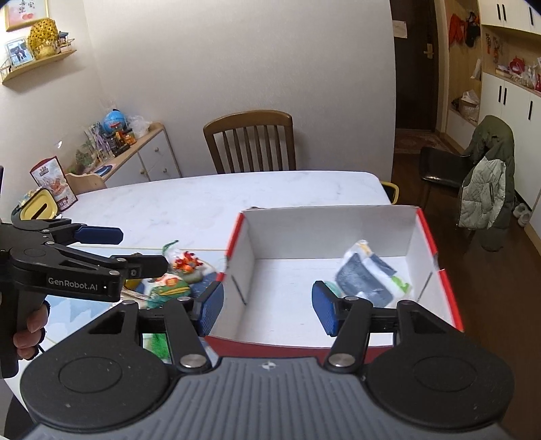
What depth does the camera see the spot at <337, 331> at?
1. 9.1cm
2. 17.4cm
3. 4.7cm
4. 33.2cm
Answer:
1
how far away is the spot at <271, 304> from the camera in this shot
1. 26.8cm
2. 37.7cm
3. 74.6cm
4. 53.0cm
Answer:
2
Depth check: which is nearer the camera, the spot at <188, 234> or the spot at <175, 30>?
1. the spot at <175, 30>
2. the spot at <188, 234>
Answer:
2
